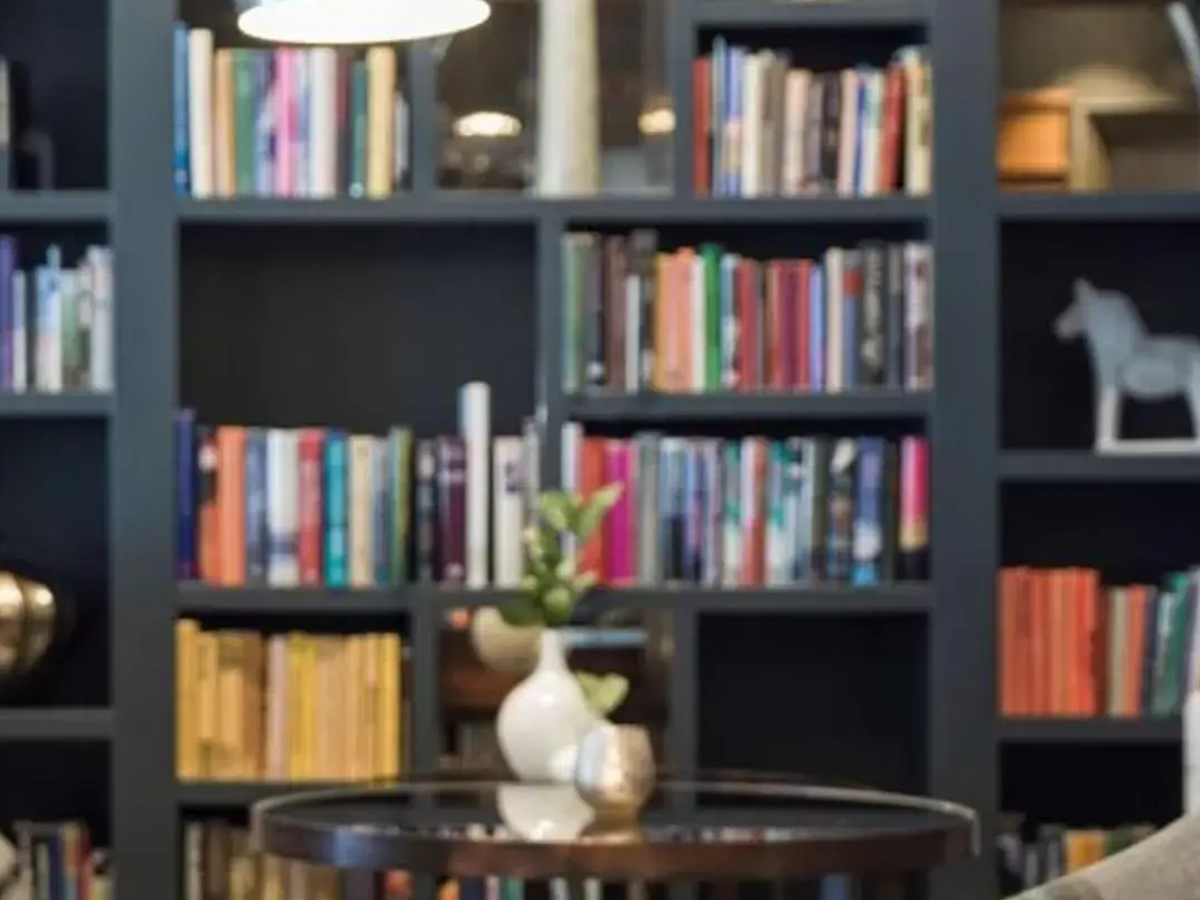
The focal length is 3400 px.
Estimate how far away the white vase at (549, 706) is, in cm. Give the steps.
Opposite edges: (567, 636), (505, 765)
Real size: about 16.5 cm
Size in the image = sqrt((567 - 505)^2 + (765 - 636)^2) = 143 px
Depth = focal length * real size / size in the image = 3400 * 16.5 / 143 = 392.3 cm
